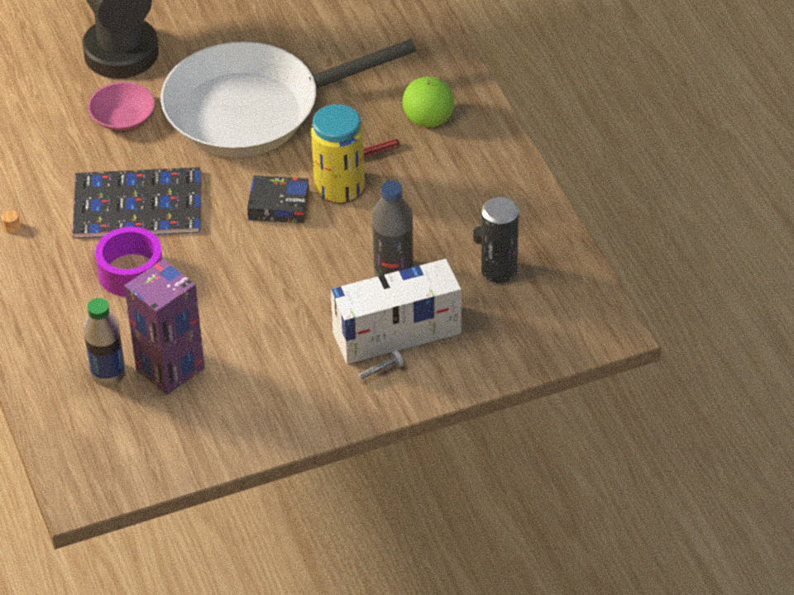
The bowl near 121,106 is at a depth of 4.05 m.
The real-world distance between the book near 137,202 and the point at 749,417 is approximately 1.27 m.
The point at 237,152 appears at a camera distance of 3.95 m.
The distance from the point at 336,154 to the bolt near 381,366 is 0.36 m.
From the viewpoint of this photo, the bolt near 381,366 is 3.66 m away.
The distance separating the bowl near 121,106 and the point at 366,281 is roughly 0.61 m.
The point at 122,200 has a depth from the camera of 3.90 m.
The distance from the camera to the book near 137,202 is 3.89 m.
